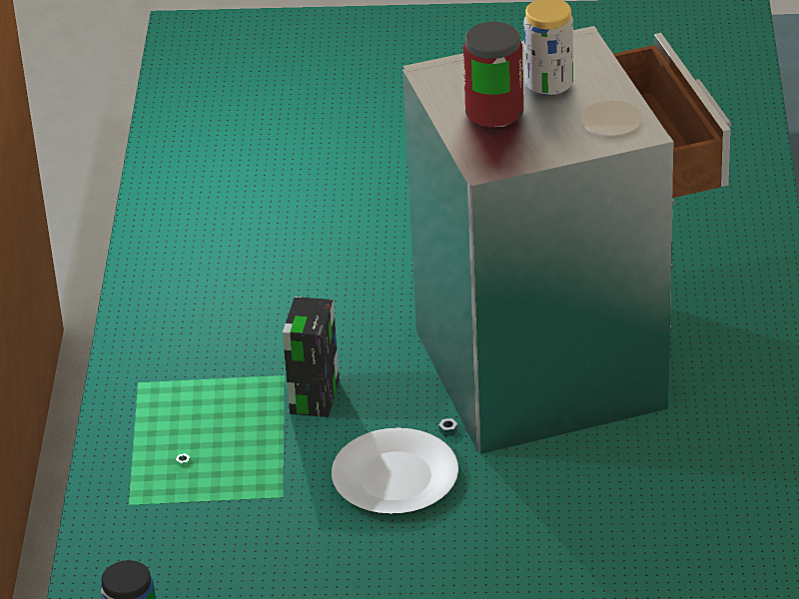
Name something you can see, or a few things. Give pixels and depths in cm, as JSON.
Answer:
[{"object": "nut", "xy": [447, 427], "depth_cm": 434.1}, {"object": "jar", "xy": [548, 47], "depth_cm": 410.0}]

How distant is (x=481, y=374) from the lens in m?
4.212

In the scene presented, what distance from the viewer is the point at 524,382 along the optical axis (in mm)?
4248

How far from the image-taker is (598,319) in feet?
13.835

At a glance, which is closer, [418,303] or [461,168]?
[461,168]

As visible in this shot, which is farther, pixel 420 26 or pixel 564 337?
pixel 420 26

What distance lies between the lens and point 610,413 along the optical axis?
14.247 feet

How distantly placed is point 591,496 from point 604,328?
257 mm

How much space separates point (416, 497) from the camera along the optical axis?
166.42 inches

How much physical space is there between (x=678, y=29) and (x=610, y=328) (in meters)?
1.151

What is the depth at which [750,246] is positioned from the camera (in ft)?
15.396

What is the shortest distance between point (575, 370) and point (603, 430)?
13.1cm

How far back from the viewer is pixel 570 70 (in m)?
4.147

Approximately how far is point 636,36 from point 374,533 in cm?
142.1

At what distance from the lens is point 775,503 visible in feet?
13.756

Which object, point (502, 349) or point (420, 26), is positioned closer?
point (502, 349)

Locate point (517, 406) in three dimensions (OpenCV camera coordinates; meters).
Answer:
(0.183, 0.166, 4.274)

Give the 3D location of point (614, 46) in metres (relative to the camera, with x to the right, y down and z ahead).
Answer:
(0.403, -0.474, 5.188)
